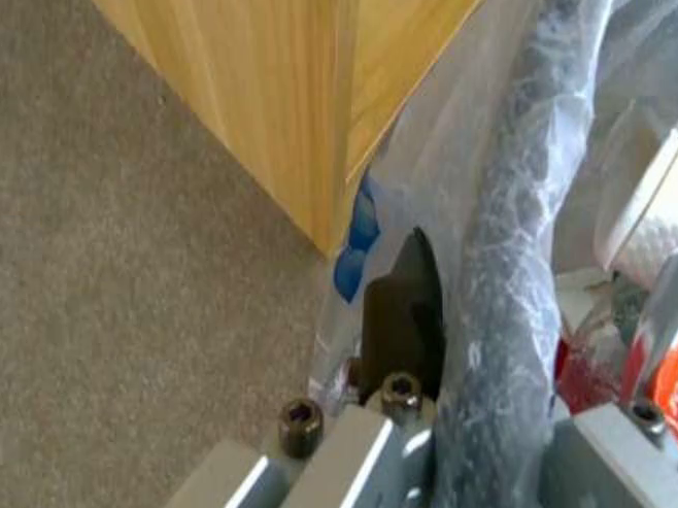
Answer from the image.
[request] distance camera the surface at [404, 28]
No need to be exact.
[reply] 0.41 m
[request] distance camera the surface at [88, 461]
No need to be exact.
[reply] 0.40 m
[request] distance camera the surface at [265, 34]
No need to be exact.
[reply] 0.29 m
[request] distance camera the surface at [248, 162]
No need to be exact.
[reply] 0.46 m
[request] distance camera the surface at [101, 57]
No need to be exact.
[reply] 0.50 m
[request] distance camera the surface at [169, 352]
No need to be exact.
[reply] 0.42 m
